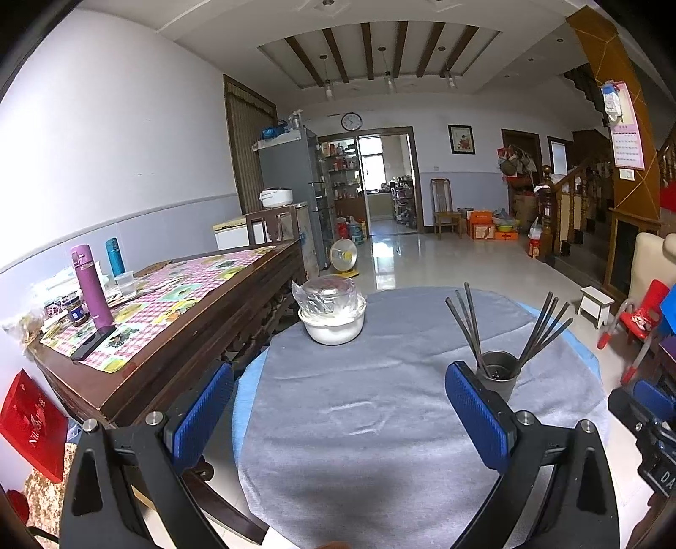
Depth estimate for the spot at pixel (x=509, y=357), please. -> Around 0.37 m.
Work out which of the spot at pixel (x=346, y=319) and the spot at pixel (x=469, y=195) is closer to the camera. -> The spot at pixel (x=346, y=319).
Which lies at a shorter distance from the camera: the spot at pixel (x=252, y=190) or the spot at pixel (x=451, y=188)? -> The spot at pixel (x=252, y=190).
